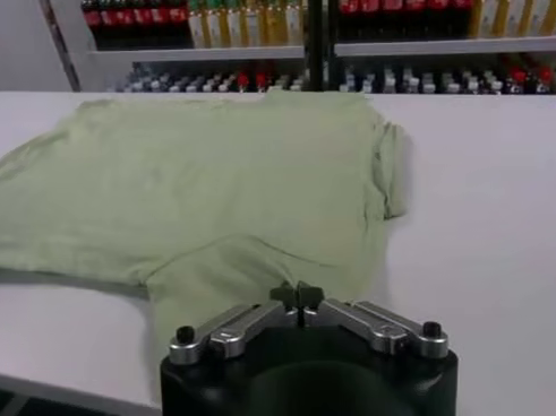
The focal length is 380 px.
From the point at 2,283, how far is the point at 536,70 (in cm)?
160.0

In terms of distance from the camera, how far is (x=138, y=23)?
4.639 ft

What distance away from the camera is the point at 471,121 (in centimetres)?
54.6

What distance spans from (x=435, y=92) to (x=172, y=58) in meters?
0.983

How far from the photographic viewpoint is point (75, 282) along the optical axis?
345 mm

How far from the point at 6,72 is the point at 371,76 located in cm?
232.0

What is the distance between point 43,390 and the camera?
0.879ft

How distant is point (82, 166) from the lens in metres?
0.521

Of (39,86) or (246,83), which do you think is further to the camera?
(39,86)

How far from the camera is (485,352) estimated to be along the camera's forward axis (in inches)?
9.92

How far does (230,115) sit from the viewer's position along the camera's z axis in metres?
0.613

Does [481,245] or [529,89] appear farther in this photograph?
[529,89]

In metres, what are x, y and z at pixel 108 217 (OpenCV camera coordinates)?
(-0.186, 0.011, 0.416)

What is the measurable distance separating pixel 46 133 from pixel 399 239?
0.573 metres

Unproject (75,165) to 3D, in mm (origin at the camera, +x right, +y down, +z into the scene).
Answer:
(-279, -58, 522)

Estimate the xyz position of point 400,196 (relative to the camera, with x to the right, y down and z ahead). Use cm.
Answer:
(13.3, -1.3, 40.4)

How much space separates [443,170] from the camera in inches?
17.57

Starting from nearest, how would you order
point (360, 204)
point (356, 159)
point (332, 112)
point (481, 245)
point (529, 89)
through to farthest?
point (481, 245) → point (360, 204) → point (356, 159) → point (332, 112) → point (529, 89)

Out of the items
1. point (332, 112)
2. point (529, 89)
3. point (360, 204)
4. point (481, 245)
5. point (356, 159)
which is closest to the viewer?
point (481, 245)

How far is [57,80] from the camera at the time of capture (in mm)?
2361

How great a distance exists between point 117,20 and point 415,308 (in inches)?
61.30

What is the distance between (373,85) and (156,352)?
1.334 meters
